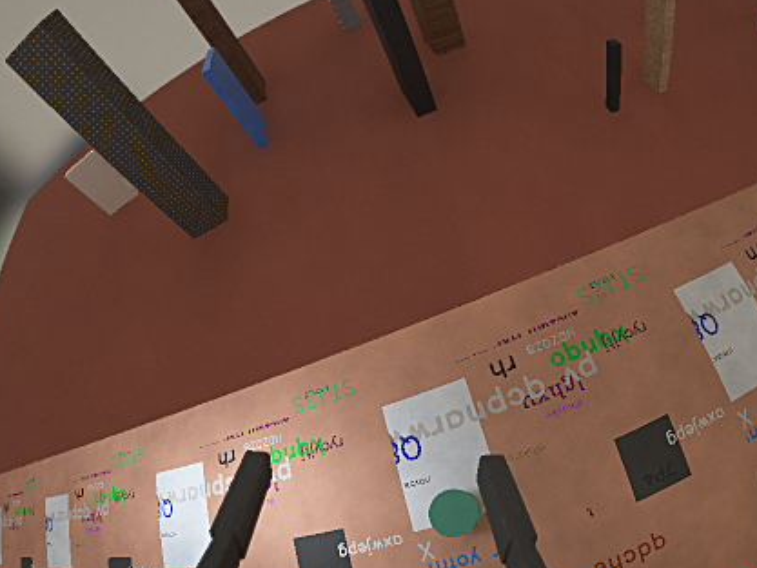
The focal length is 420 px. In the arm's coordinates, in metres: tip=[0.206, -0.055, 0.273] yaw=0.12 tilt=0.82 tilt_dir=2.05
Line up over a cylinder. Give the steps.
Cylinder: at (454, 512)
Spot straight below the gripper: (456, 490)
Offset right in the image: about -0.002 m
Offset up in the image: about -0.016 m
Image right, in the arm's axes = (cos(yaw), sin(yaw)) = (cos(0.12), sin(0.12)) = (0.993, 0.120)
Image up, in the arm's axes = (-sin(yaw), cos(yaw)) = (-0.120, 0.993)
Move = offset right * image right + offset up * image up = -0.002 * (0.993, 0.120) + (-0.016) * (-0.120, 0.993) = (0.000, -0.016) m
Target = tip + move = (0.206, -0.055) + (0.000, -0.016) = (0.206, -0.071) m
Distance to move = sqrt(0.000^2 + (-0.016)^2) = 0.016 m
Lined up already (within 0.02 m)? 0.016 < 0.02, so yes
